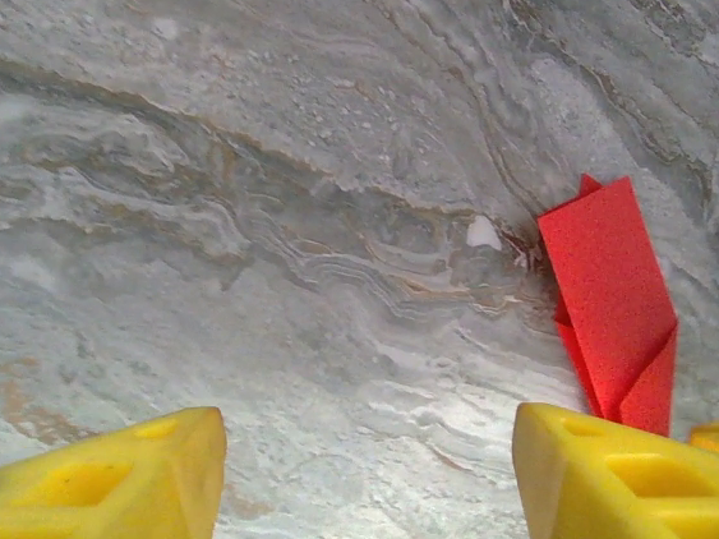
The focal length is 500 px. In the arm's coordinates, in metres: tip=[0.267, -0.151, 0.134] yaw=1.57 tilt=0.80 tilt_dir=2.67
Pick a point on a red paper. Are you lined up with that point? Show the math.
Red paper: at (616, 319)
Where the gripper would land if lowered straight down: (240, 401)
Error right in the picture: about 0.207 m
Error up in the picture: about 0.039 m
Picture right, in the arm's axes = (cos(yaw), sin(yaw)) = (cos(1.57), sin(1.57)) = (0.001, 1.000)
Picture up, in the arm's axes = (-sin(yaw), cos(yaw)) = (-1.000, 0.001)
Move = error right * picture right + error up * picture up = 0.207 * (0.001, 1.000) + 0.039 * (-1.000, 0.001) = (-0.039, 0.207) m
Target = tip + move = (0.267, -0.151) + (-0.039, 0.207) = (0.228, 0.056) m
Length of the move = sqrt((-0.039)^2 + 0.207^2) = 0.211 m
Lined up (within 0.02 m)? 0.211 >= 0.02, so no
